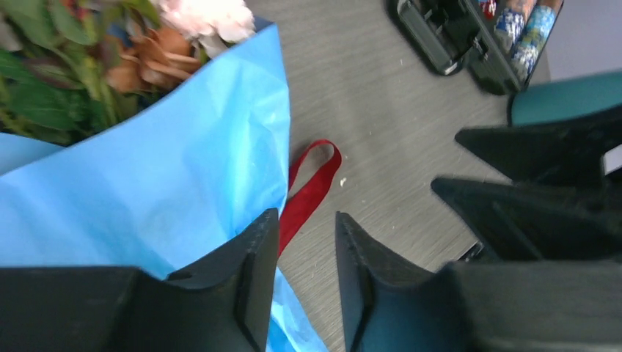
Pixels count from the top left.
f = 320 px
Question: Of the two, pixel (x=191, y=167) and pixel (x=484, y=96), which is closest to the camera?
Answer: pixel (x=191, y=167)

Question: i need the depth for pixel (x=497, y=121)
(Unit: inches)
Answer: 19.7 inches

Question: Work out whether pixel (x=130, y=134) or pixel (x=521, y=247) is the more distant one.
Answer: pixel (x=521, y=247)

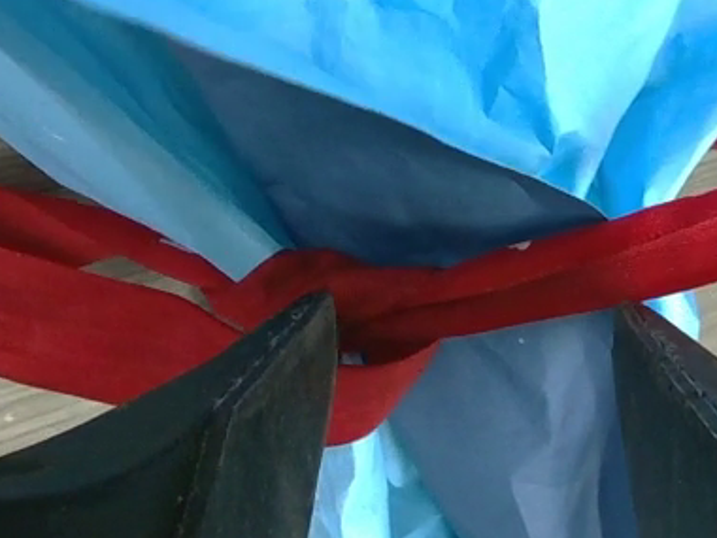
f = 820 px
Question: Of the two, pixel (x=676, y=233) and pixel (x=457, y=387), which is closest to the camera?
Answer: pixel (x=676, y=233)

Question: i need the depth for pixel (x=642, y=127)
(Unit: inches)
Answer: 6.7 inches

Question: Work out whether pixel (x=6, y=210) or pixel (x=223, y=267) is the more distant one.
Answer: pixel (x=6, y=210)

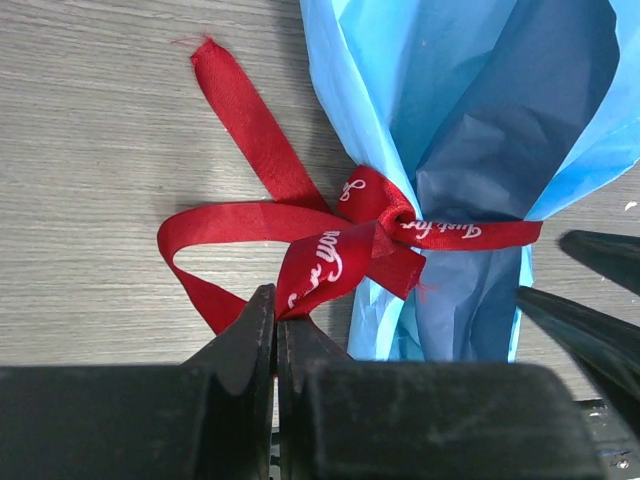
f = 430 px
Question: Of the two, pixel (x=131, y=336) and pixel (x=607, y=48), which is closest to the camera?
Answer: pixel (x=607, y=48)

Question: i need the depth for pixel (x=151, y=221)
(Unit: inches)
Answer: 9.5 inches

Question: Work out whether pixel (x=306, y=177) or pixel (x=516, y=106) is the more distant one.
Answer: pixel (x=306, y=177)

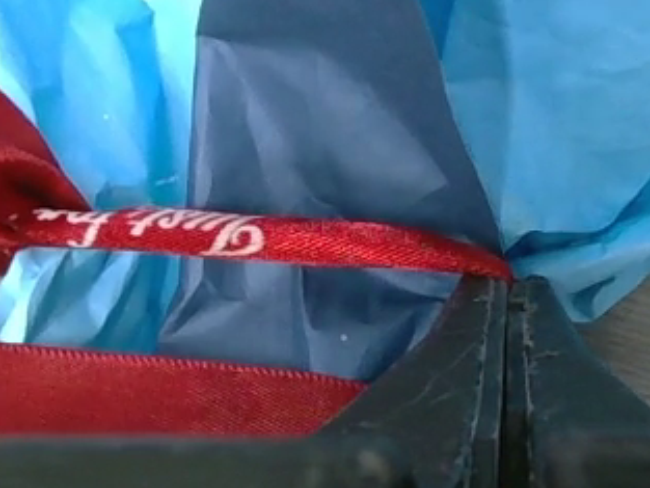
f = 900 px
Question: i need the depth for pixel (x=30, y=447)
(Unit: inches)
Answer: 1.5 inches

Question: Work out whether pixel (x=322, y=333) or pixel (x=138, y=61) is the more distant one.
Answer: pixel (x=138, y=61)

